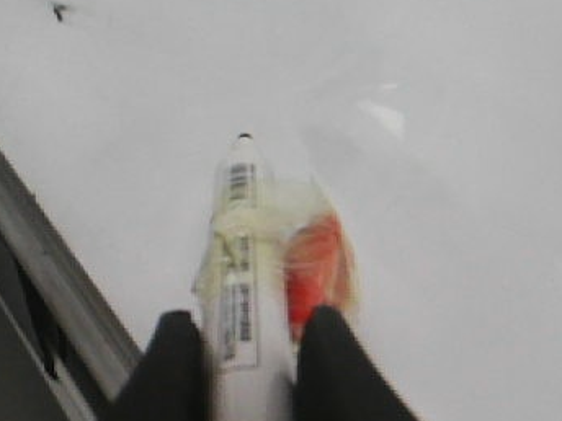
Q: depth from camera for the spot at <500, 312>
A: 21.7 cm
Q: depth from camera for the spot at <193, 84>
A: 28.3 cm
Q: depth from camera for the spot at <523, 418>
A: 21.1 cm
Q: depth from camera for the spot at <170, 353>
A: 9.8 cm
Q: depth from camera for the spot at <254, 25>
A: 27.2 cm
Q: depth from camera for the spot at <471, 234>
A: 22.3 cm
